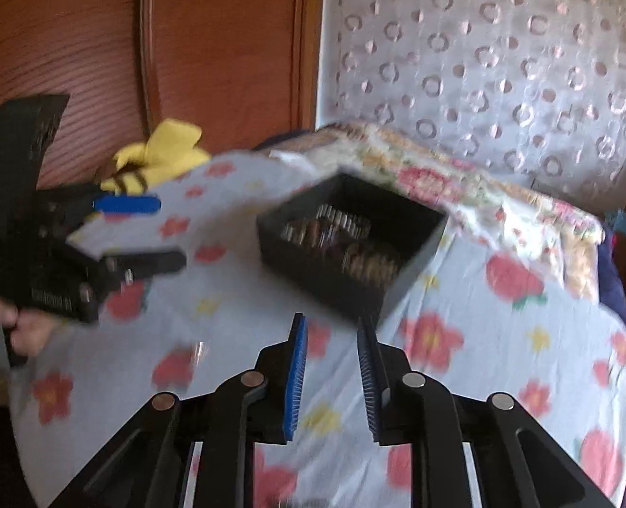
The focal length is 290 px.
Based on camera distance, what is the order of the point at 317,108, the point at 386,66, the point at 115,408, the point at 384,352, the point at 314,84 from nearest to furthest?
the point at 384,352 → the point at 115,408 → the point at 386,66 → the point at 314,84 → the point at 317,108

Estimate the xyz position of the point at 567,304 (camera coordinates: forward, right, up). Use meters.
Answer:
(0.229, 0.278, -0.058)

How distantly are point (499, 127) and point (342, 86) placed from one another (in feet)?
3.90

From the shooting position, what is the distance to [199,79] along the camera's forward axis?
798mm

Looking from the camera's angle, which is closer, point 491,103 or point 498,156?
point 491,103

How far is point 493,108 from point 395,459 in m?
1.98

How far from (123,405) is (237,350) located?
0.342 ft

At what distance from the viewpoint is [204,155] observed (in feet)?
2.39

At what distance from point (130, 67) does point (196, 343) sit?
2.780 ft

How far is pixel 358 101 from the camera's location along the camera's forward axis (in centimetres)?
197.3

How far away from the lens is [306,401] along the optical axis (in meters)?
0.18

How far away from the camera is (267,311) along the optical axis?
23.7 centimetres

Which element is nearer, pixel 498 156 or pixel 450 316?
pixel 450 316

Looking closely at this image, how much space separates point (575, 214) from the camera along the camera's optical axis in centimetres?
84.6

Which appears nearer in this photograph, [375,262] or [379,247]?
[375,262]

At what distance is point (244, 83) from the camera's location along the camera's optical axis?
3.159 feet

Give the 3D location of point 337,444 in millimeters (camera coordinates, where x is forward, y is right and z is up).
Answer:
(156, 14, -120)

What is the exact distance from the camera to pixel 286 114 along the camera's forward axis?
123.1 centimetres

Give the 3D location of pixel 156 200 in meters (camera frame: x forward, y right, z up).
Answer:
(0.224, -0.135, 0.045)

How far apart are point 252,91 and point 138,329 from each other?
1067mm

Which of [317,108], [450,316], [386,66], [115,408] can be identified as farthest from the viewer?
[317,108]

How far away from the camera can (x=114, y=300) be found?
0.24m

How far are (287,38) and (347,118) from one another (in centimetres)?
118.8
